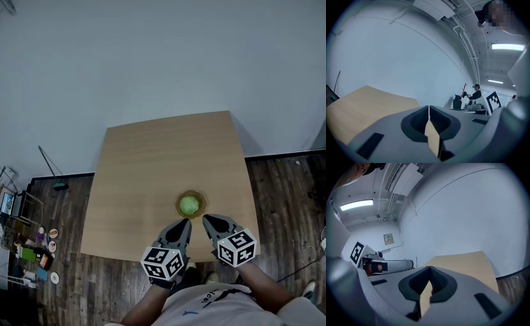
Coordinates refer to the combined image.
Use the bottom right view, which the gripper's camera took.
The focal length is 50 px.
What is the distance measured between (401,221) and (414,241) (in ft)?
4.469

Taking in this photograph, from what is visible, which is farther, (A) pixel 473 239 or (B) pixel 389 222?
(B) pixel 389 222

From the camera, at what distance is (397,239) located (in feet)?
8.203

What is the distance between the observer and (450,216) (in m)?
0.748

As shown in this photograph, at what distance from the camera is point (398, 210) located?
6.169ft

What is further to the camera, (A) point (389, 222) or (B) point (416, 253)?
(A) point (389, 222)

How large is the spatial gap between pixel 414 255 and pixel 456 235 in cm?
172.9

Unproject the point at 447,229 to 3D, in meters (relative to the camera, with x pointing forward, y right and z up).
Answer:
(0.842, 0.349, 0.278)

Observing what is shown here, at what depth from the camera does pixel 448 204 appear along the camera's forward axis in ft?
2.268

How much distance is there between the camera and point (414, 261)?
2161mm

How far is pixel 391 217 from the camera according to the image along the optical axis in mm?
2206

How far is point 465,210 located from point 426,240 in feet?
3.450

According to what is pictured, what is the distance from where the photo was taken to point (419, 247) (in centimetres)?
156.9

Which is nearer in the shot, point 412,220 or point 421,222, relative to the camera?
point 421,222

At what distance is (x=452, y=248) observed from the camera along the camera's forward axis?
85.7 cm

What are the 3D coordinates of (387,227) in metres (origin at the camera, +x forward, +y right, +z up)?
(2.172, -2.343, 0.960)

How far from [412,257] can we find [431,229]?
5.293 feet
